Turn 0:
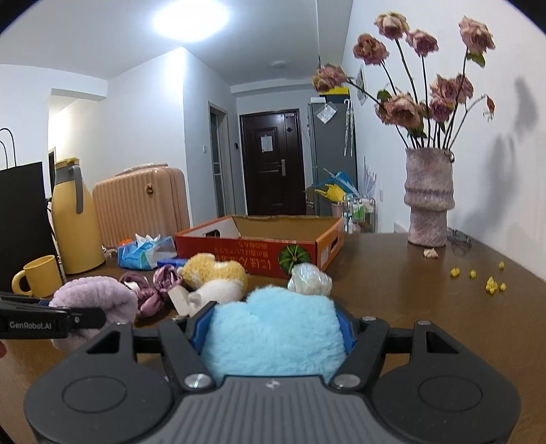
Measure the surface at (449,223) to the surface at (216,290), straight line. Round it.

Around 0.84 m.

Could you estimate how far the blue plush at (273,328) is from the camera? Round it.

Around 0.10 m.

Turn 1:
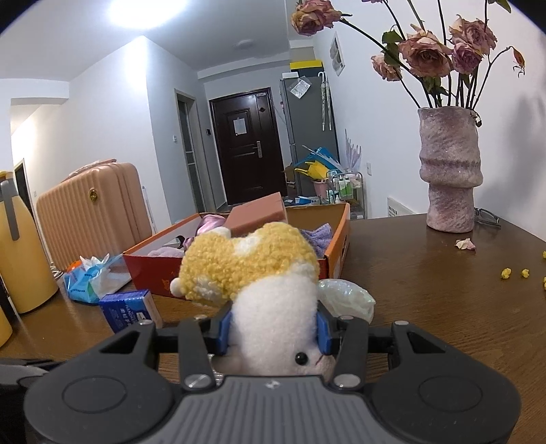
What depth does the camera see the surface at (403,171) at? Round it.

Around 1.08 m.

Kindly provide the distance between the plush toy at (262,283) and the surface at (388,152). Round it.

Around 1.38 m.

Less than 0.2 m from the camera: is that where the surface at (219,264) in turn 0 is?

No.

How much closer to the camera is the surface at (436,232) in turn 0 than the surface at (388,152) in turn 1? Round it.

0.71 m.

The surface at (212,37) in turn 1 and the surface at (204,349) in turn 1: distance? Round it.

Around 3.86 m.

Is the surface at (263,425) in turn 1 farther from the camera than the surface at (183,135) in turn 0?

No.

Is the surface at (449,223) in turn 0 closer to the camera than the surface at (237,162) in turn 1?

Yes.

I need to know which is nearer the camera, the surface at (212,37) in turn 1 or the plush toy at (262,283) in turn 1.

The plush toy at (262,283) in turn 1.

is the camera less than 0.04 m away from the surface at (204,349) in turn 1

No.

